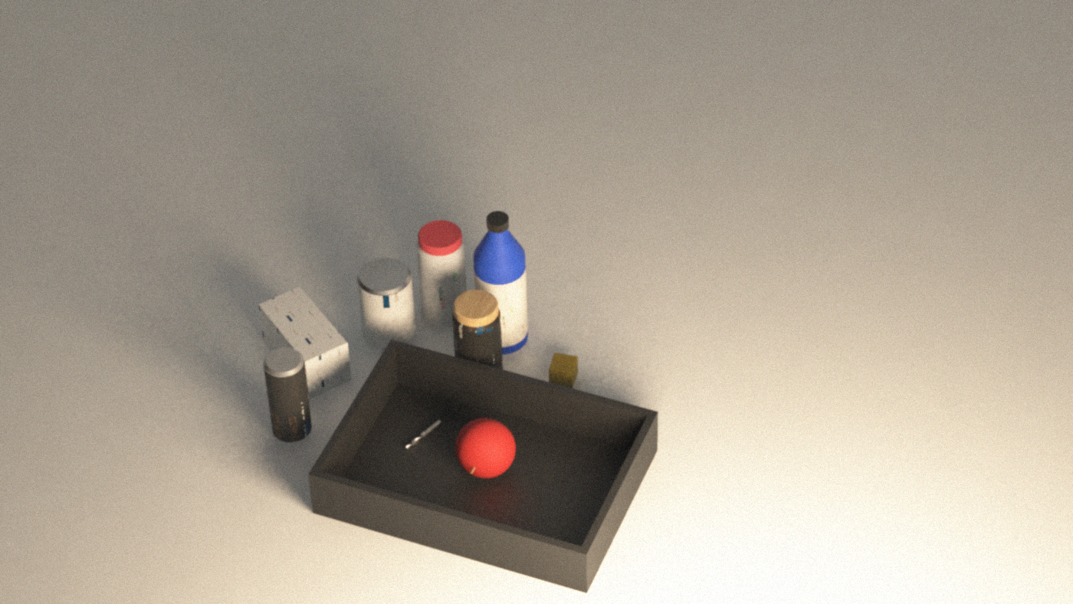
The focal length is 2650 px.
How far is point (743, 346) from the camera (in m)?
3.63
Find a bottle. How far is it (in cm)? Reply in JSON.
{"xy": [503, 278], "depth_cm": 353.0}
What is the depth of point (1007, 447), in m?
3.49
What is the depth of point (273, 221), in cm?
383.4
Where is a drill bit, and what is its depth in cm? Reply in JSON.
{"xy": [424, 433], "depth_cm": 351.6}
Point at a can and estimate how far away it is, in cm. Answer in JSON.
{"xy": [287, 395], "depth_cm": 345.1}
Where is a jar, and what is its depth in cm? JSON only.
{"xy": [441, 270], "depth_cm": 358.8}
